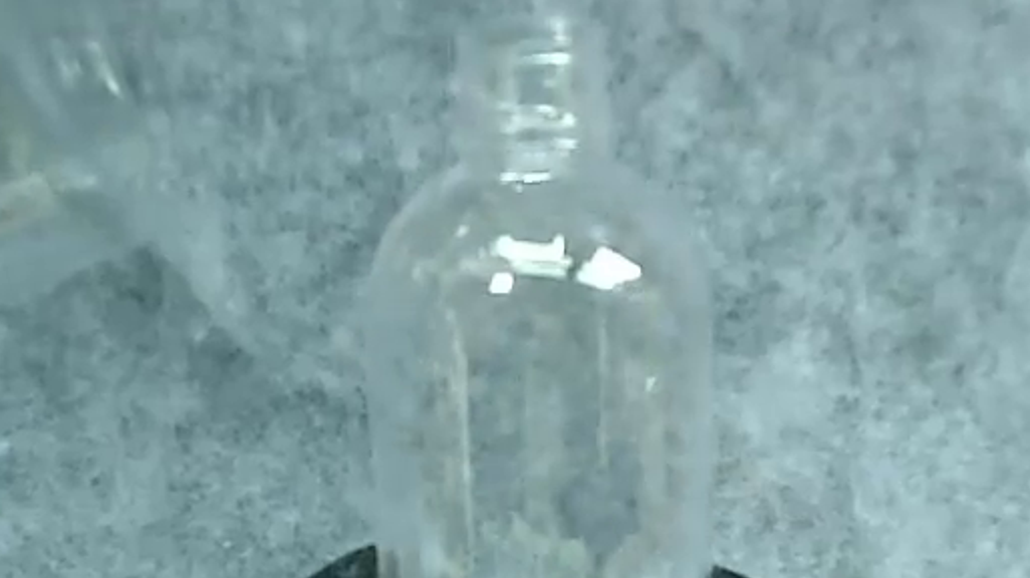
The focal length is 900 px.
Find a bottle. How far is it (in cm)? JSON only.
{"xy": [539, 322], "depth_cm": 11.7}
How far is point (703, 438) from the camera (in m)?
0.132
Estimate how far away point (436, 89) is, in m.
0.122
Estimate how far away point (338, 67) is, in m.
0.121
